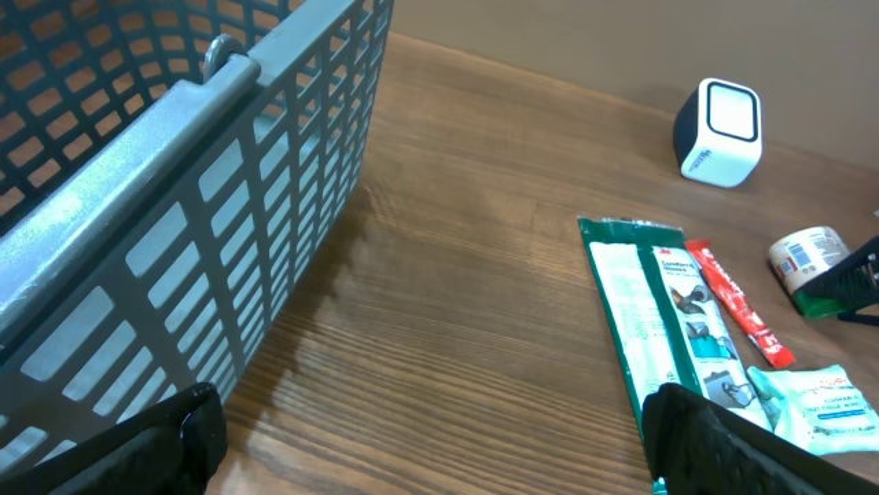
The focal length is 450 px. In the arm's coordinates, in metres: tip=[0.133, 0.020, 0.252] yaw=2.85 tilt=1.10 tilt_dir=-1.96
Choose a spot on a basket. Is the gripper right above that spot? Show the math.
Basket: at (111, 107)
Where the gripper would land: below the picture
Offset right in the picture ≈ -0.230 m
Offset up in the picture ≈ 0.260 m
Picture right, in the arm's axes = (cos(yaw), sin(yaw)) = (cos(2.85), sin(2.85)) = (-0.958, 0.287)
Picture up, in the arm's axes = (-sin(yaw), cos(yaw)) = (-0.287, -0.958)
Move = offset right × picture right + offset up × picture up = -0.230 × (-0.958, 0.287) + 0.260 × (-0.287, -0.958) = (0.146, -0.315) m
Target = tip + move = (0.133, 0.020) + (0.146, -0.315) = (0.279, -0.295) m
Distance to move = √(0.146² + (-0.315)²) = 0.347 m
Lined up (within 0.02 m)? 0.347 ≥ 0.02, so no
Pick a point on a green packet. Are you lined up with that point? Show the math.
Green packet: at (673, 343)
Where the gripper would land: below the picture
Offset right in the picture ≈ 0.276 m
Offset up in the picture ≈ 0.152 m
Picture right, in the arm's axes = (cos(yaw), sin(yaw)) = (cos(2.85), sin(2.85)) = (-0.958, 0.287)
Picture up, in the arm's axes = (-sin(yaw), cos(yaw)) = (-0.287, -0.958)
Move = offset right × picture right + offset up × picture up = 0.276 × (-0.958, 0.287) + 0.152 × (-0.287, -0.958) = (-0.308, -0.066) m
Target = tip + move = (0.133, 0.020) + (-0.308, -0.066) = (-0.175, -0.046) m
Distance to move = √((-0.308)² + (-0.066)²) = 0.315 m
Lined up (within 0.02 m)? 0.315 ≥ 0.02, so no
